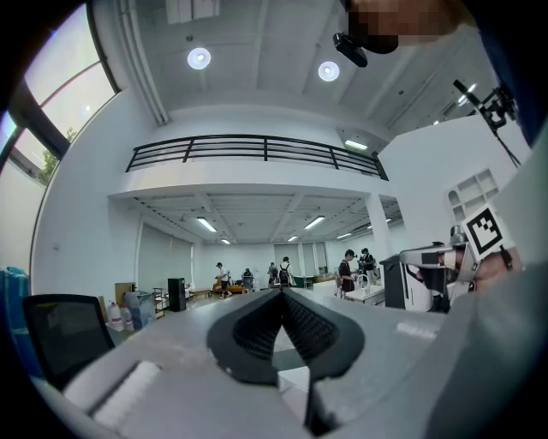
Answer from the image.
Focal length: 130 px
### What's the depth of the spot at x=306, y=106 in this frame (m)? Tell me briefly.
2.8 meters or so.

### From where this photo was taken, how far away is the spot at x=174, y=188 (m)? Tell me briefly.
About 1.7 meters.

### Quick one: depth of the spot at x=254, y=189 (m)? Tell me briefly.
2.0 meters, roughly.

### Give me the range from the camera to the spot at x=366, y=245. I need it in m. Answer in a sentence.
The depth is 5.3 meters.

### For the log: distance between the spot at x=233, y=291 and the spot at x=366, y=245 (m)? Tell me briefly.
Roughly 6.5 meters in a straight line.

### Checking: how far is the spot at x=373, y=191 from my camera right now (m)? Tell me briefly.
2.2 meters or so.

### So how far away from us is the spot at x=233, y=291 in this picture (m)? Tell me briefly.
Roughly 5.3 meters.

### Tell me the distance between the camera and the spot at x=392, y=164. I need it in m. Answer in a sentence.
The camera is 2.3 meters from the spot at x=392, y=164.

